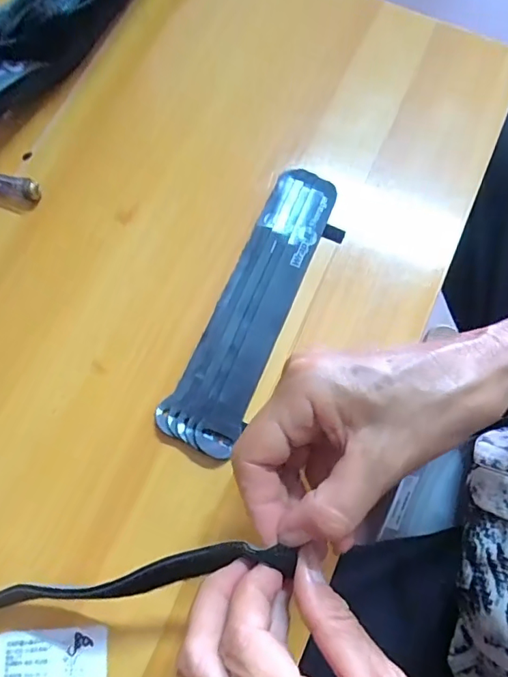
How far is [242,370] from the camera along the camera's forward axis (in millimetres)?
313

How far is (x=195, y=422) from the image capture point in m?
0.295

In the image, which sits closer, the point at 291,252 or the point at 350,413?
the point at 350,413

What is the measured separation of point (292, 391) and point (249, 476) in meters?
0.040

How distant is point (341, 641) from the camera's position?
18.1 cm

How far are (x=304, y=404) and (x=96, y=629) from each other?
18.7cm

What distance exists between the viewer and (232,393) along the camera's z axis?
1.008ft

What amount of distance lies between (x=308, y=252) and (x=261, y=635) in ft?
0.760

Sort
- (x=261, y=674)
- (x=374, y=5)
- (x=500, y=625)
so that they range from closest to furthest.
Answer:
(x=261, y=674)
(x=500, y=625)
(x=374, y=5)

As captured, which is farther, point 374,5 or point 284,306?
point 374,5

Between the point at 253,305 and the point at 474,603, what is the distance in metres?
0.220

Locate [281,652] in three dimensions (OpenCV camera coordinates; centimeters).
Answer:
(1.0, 10.9, 16.6)

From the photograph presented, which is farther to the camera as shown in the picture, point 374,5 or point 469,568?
point 374,5

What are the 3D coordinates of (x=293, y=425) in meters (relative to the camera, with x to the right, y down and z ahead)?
(0.016, 0.036, 0.200)

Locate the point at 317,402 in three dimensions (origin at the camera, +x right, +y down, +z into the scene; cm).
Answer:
(2.6, 2.6, 19.7)

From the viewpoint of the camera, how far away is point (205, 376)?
30.7 centimetres

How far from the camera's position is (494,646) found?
0.250 meters

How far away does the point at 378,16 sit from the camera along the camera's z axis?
1.284 feet

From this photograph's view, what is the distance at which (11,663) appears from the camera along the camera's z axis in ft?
0.865

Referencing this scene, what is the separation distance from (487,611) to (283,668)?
0.157 metres

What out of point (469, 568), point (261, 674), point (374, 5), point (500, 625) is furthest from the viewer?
point (374, 5)

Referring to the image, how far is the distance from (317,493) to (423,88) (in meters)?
0.340

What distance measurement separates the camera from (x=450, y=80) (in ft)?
1.262
